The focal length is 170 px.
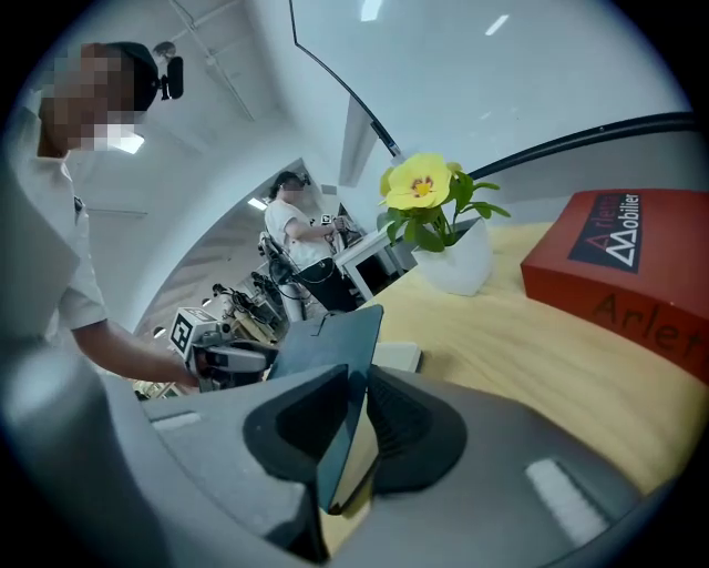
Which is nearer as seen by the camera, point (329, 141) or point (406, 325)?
point (406, 325)

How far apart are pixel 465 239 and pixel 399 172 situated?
87 millimetres

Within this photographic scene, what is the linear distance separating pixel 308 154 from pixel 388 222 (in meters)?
2.602

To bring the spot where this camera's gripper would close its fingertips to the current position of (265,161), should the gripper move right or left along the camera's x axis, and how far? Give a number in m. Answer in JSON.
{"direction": "left", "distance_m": 1.250}

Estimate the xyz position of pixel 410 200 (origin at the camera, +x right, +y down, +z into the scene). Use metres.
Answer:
(0.046, -0.070, 0.126)

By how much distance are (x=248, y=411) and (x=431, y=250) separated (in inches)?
6.74

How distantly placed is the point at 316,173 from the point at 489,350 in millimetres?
2600

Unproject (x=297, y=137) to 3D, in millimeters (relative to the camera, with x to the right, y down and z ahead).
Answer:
(-811, -2123, 1871)

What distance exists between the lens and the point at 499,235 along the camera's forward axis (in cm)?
22.1

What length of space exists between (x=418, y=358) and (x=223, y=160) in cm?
323.0

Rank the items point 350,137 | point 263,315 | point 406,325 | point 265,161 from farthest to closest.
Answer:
point 263,315
point 265,161
point 350,137
point 406,325

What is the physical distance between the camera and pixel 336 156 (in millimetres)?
1397

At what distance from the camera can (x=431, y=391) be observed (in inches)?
2.71

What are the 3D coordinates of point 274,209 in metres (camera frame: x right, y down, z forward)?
(-0.562, -0.538, 1.057)

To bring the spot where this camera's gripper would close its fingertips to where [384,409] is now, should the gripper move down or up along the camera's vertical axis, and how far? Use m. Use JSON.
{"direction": "down", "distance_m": 0.019}

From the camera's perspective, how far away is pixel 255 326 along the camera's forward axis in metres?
2.821

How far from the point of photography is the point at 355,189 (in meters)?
2.023

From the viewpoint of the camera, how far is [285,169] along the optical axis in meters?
2.018

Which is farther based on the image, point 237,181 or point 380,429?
point 237,181

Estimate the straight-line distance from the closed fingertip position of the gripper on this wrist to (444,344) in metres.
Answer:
0.093

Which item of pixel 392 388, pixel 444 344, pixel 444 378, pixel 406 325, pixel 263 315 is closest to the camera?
pixel 392 388

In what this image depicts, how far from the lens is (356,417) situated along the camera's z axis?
9.7cm

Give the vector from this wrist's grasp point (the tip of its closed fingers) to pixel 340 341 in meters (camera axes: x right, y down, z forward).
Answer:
(-0.004, -0.010, 0.020)

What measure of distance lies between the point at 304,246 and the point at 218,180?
220.8 cm

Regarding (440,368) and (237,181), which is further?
(237,181)

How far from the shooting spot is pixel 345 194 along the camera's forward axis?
85.48 inches

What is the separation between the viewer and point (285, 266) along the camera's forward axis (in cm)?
118.6
